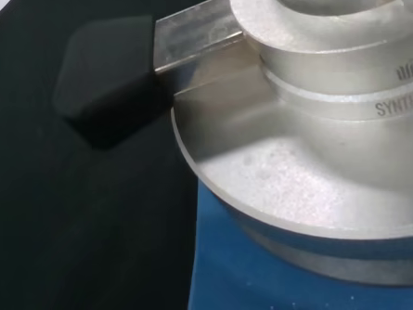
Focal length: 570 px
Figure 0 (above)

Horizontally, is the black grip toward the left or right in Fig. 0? left
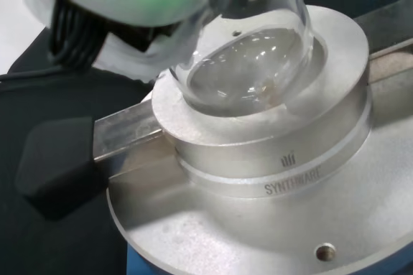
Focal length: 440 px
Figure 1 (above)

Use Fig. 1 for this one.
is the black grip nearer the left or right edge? left
